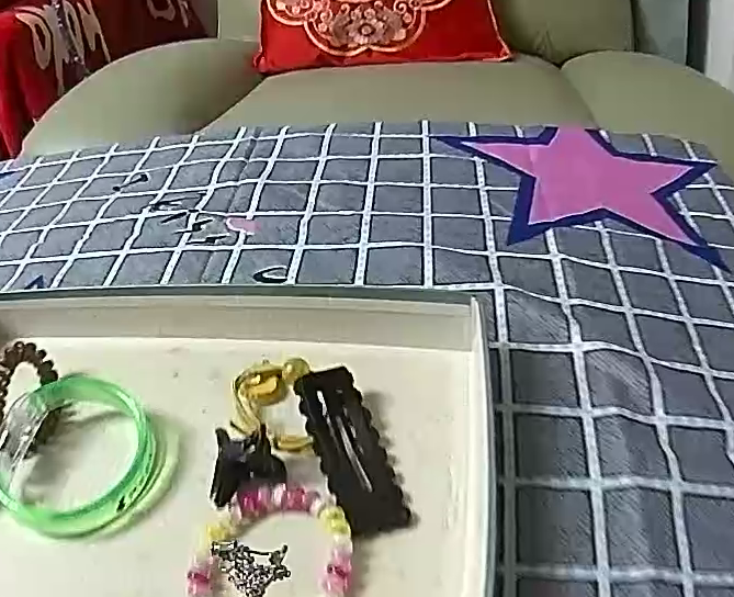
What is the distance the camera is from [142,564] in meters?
0.239

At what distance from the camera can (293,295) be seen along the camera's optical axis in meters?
0.330

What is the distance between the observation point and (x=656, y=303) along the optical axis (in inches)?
14.78

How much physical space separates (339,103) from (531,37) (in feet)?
1.390

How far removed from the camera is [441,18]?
1008 millimetres

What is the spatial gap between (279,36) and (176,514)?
0.947 m

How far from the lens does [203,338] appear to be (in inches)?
13.63

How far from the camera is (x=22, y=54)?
910mm

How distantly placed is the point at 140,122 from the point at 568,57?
0.745 metres

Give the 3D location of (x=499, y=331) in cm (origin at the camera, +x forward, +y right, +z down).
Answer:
(35.0, 7.0, 1.5)

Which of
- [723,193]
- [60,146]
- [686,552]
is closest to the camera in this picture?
[686,552]

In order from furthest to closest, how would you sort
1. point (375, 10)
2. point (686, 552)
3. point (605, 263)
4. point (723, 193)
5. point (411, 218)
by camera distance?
point (375, 10) > point (723, 193) > point (411, 218) > point (605, 263) > point (686, 552)

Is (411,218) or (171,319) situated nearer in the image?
(171,319)

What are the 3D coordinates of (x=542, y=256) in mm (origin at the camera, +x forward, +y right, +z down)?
(407, 108, -29)

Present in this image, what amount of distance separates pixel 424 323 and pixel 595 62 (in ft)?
2.782

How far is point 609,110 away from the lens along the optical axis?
81.8 cm

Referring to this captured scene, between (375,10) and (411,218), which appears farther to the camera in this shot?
(375,10)

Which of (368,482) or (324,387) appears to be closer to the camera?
(368,482)

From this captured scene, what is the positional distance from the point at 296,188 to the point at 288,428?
0.229 meters

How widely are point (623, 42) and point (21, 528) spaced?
1.243m

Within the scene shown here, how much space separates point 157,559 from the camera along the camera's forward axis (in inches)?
9.48

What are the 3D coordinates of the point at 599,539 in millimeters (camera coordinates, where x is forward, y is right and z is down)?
(251, 98, 90)

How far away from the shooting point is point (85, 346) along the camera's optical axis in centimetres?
34.8
